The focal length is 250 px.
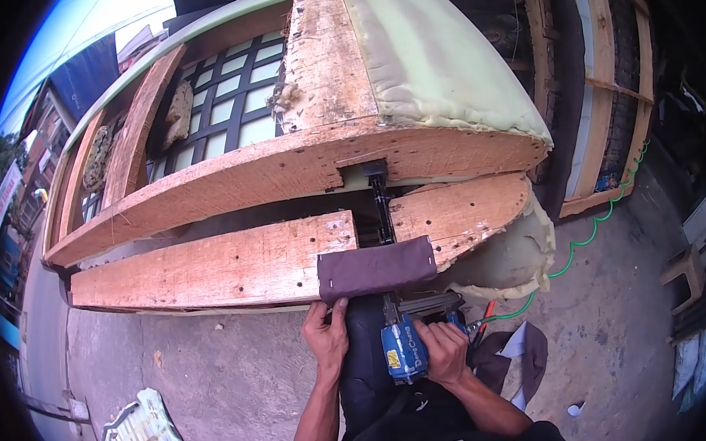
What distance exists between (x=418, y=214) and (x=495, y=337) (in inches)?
24.75

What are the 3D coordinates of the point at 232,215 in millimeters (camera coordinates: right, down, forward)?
(-564, -28, 1055)

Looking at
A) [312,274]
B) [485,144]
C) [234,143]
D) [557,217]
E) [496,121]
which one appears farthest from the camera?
[557,217]

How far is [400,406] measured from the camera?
383 millimetres

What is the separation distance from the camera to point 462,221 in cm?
35.0

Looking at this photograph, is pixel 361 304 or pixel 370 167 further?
pixel 361 304

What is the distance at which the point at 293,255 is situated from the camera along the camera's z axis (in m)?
0.368

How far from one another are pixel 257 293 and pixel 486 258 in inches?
20.37

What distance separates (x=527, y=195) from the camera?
13.82 inches

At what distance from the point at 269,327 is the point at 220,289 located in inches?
22.58

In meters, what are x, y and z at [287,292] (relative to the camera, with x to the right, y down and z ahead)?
(-0.098, 0.107, 0.348)

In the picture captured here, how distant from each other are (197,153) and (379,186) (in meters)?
0.369

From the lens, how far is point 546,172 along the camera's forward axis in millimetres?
873

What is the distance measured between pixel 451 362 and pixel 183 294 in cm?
48.0

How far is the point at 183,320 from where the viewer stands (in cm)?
87.8

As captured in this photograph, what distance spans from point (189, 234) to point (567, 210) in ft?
6.223

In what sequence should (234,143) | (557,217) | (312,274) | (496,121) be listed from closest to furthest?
(496,121), (312,274), (234,143), (557,217)

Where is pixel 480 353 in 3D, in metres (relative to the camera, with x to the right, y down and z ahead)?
(0.405, 0.421, 0.623)

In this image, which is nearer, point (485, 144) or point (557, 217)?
point (485, 144)

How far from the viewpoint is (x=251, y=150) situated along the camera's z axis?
0.246 metres

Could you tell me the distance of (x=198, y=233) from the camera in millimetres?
1143

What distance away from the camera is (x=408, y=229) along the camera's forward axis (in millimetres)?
357

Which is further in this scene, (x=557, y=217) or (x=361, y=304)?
(x=557, y=217)
